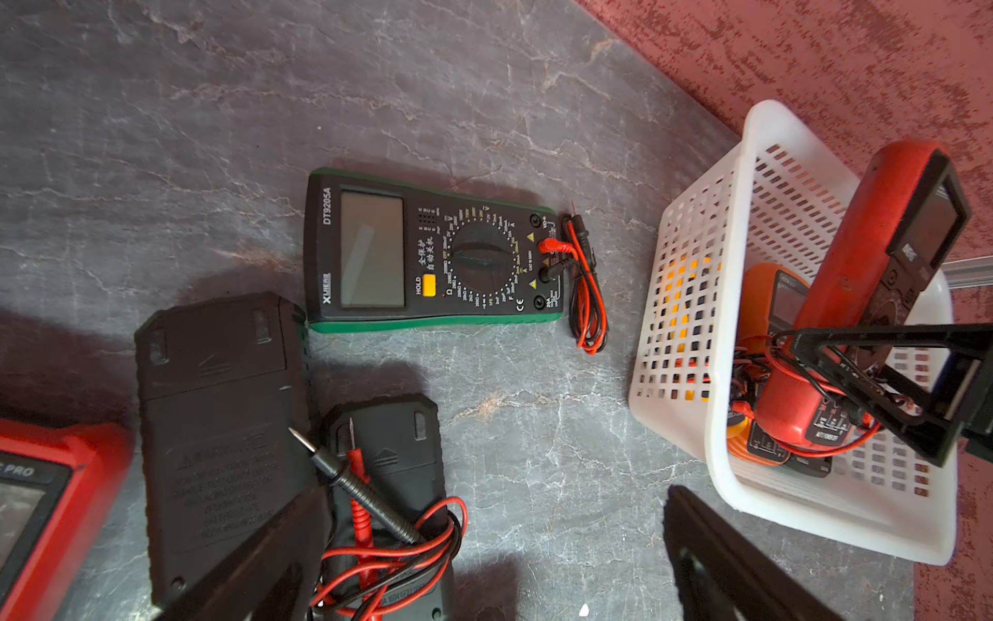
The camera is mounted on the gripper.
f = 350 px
### Hey, how wide's the green multimeter? I need it in centimeters.
7.9

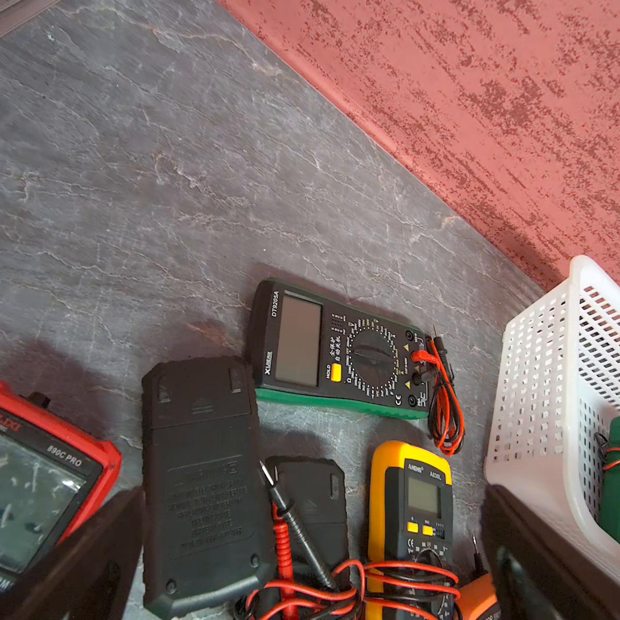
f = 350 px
### Hey, how wide's the green-edged multimeter seen at [329, 356]? I need it in centimeters.
7.9

